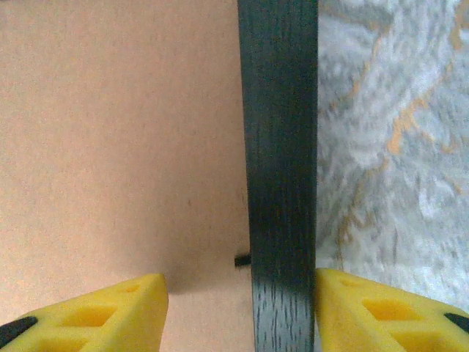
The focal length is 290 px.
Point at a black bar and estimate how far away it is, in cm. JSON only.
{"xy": [277, 29], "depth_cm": 7.4}
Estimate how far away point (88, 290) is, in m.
0.113
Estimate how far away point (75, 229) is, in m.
0.109
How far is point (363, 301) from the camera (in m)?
0.070
